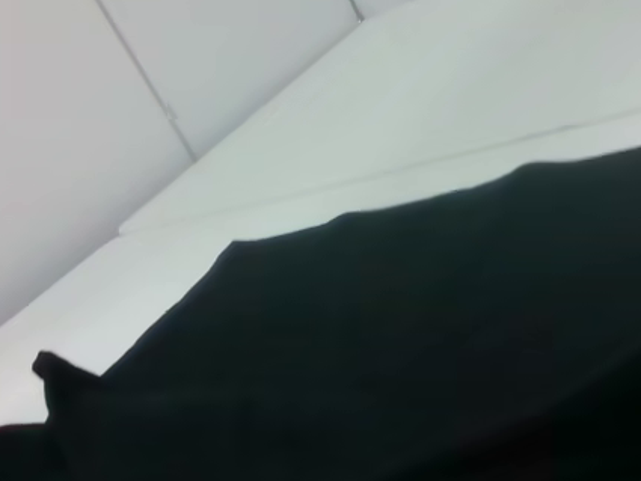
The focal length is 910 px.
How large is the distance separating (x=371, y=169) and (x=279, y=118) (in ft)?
1.26

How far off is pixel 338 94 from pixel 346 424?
70.9cm

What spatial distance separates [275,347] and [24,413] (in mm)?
240

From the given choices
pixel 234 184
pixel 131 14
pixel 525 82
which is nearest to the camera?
pixel 525 82

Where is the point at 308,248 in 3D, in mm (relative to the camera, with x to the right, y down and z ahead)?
(-9, 6, 682)

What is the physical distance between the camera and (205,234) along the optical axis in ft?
2.86

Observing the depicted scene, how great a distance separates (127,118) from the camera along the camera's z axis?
1150mm

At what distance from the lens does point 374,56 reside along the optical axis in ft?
3.85

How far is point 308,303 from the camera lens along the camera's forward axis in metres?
0.59

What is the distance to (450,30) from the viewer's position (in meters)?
1.07

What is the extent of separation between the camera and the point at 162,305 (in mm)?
752

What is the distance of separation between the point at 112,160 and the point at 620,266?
807mm

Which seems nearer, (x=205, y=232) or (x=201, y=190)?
(x=205, y=232)

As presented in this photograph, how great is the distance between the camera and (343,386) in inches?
18.64

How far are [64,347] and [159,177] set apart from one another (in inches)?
16.72

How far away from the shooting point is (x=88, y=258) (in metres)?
1.02

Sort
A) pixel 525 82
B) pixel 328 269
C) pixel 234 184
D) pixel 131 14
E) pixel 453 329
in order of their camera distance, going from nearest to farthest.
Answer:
pixel 453 329, pixel 328 269, pixel 525 82, pixel 234 184, pixel 131 14

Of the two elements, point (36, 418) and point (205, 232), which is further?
point (205, 232)

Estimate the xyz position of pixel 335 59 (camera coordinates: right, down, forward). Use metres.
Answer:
(0.021, -0.250, 1.283)

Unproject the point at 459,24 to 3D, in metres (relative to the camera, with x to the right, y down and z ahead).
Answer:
(0.163, -0.252, 1.081)

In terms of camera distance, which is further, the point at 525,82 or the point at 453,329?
the point at 525,82

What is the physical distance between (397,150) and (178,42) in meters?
0.51

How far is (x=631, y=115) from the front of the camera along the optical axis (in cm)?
59.8
